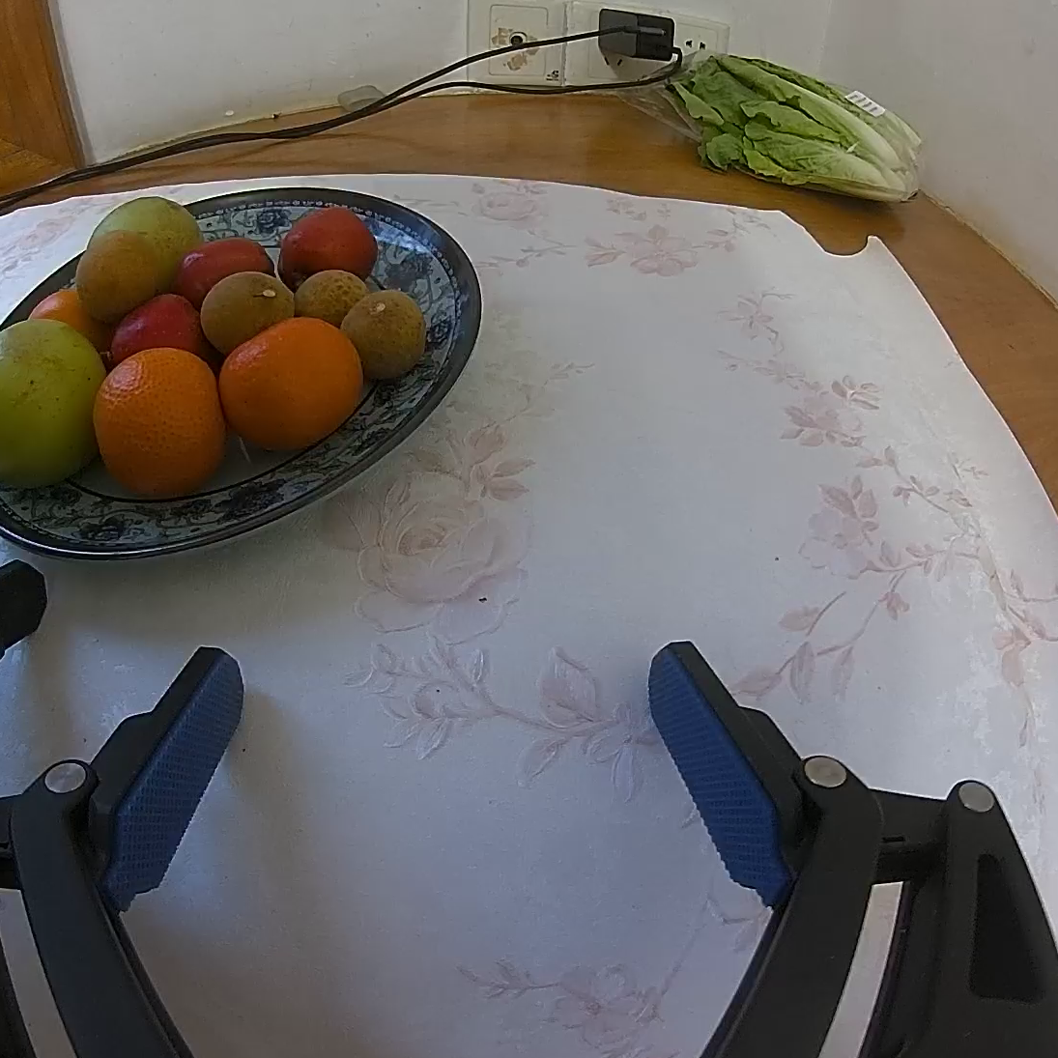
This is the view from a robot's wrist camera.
Is a finger opening of 8 cm wide enough for the orange at pixel x=293, y=382?
Answer:
Yep.
In the wrist camera image, does the white cloth at pixel x=448, y=874 need to be moved right or left to be at the red apple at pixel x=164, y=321?
Answer:
left
To bring the orange at pixel x=293, y=382 over to the white cloth at pixel x=448, y=874, does the robot need to move it down or up in the image?
Answer:
down
quick depth q: does the white cloth at pixel x=448, y=874 need to go farther from the cam or closer to the cam to get to the red apple?
Answer:
farther
Relative to the orange at pixel x=293, y=382, how far left/right, up/down and forward/back is the red apple at pixel x=164, y=321, using the camera's directions? In cm, please.
Answer:
left 4.4; up 2.3; forward 1.7
